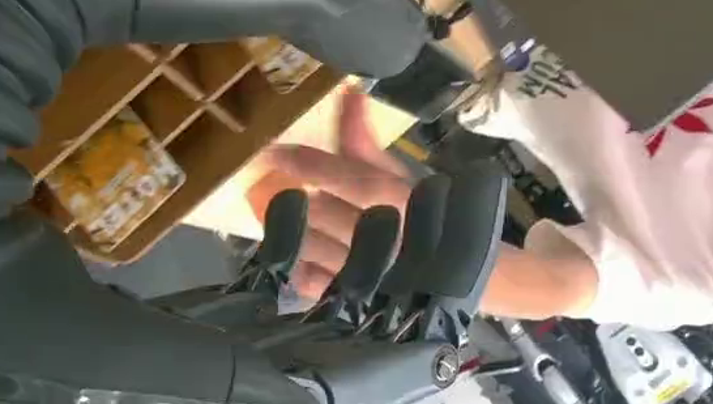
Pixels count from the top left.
**Question:** Range to the spot at x=235, y=62, in inches?
**Answer:** 10.6 in

**Question:** Which has more distance from the camera: the spot at x=619, y=343 or the spot at x=635, y=29?
**Answer:** the spot at x=619, y=343

**Question:** Measure how far the spot at x=635, y=29 and the spot at x=325, y=84 are from each other. Report lengths in inches.
**Answer:** 7.1 in

**Question:** Between the spot at x=259, y=135 and the spot at x=619, y=343, how far is it, in inches?
**Answer:** 68.8 in

**Question:** Which is nearer to us in this shot, the spot at x=626, y=362 or the spot at x=259, y=135?
**Answer:** the spot at x=259, y=135

**Question:** What's the camera's distance to the spot at x=678, y=24, in inches?
**Answer:** 11.6 in

**Question:** From the camera, how far is the spot at x=325, y=84, in inches?
**Answer:** 11.1 in

